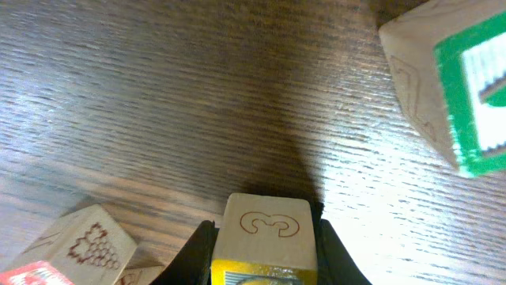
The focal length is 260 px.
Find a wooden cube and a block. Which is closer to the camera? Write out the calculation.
Wooden cube: at (84, 245), depth ≈ 10.3 cm
Block: at (264, 253), depth ≈ 7.1 cm
Depths: 7.1 < 10.3
Closer to the camera: block
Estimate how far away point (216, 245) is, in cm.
7.2
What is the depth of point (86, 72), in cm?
8.7
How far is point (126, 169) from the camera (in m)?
0.105
